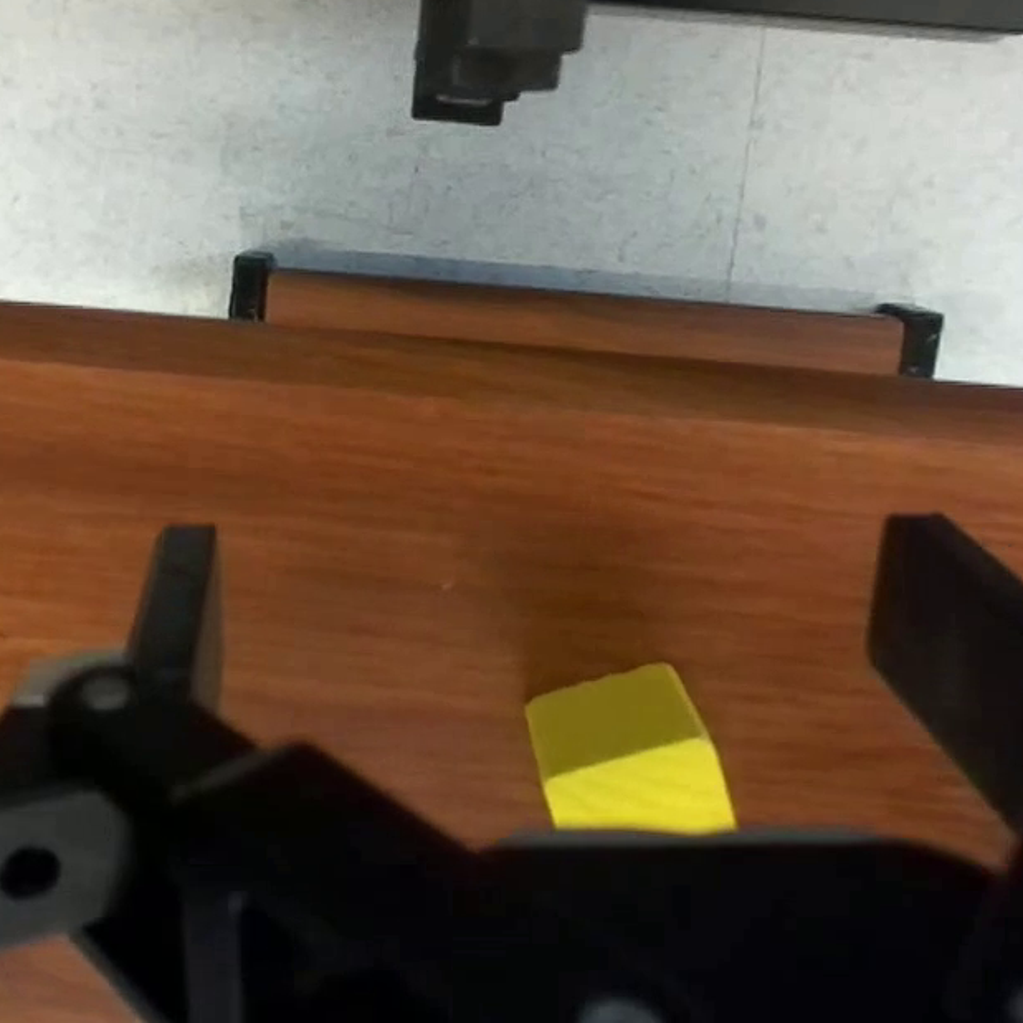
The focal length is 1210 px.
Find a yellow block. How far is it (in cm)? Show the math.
Position in the image: (630, 769)
Edges: (542, 786), (712, 741)
Apparent size = sqrt((712 - 542)^2 + (786 - 741)^2) = 176 px
Actual size ≈ 2.7 cm
Depth = focal length * actual size / apparent size = 1210 * 2.7 / 176 = 18.6 cm
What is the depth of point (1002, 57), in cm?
86.6
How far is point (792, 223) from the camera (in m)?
0.906
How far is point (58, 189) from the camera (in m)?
0.961
